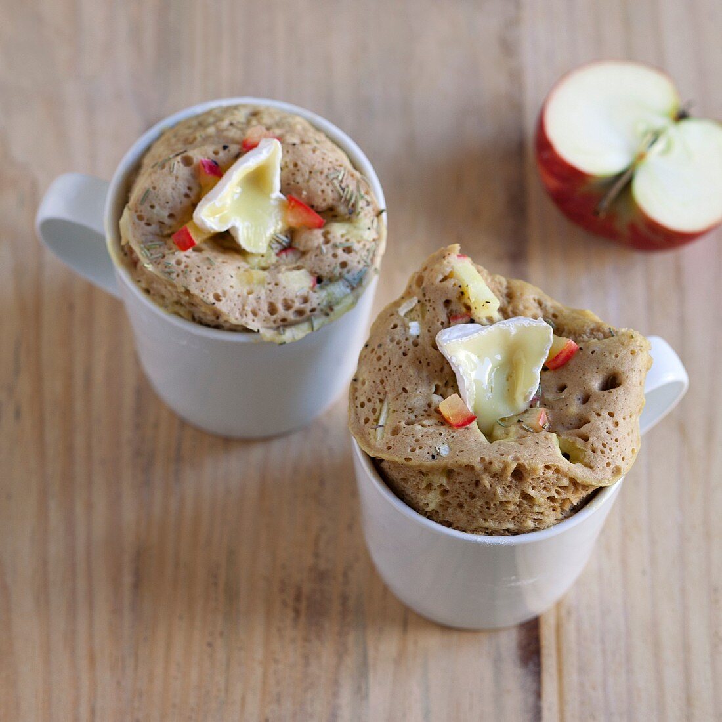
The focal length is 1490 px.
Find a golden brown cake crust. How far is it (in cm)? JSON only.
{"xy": [470, 457], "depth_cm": 40.0}
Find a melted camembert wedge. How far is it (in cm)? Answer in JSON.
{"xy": [497, 365], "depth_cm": 41.8}
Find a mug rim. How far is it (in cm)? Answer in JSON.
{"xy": [153, 136], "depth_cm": 48.1}
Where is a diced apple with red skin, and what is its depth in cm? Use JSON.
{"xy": [475, 289], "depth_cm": 42.5}
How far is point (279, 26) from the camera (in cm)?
58.8
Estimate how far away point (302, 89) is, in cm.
57.9
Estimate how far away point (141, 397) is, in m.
0.524
